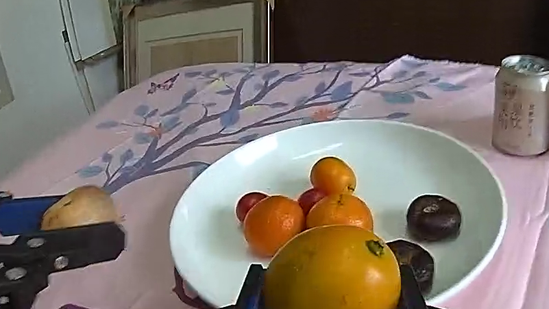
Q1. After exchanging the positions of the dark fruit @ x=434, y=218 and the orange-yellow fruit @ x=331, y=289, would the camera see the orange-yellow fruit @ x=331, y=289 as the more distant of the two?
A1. Yes.

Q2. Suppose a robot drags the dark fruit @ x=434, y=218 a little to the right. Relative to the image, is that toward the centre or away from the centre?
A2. Away from the centre.

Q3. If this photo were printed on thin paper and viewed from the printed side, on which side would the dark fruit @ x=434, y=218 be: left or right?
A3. Right.

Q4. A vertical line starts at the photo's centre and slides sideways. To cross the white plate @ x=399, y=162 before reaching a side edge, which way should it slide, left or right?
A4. Right.

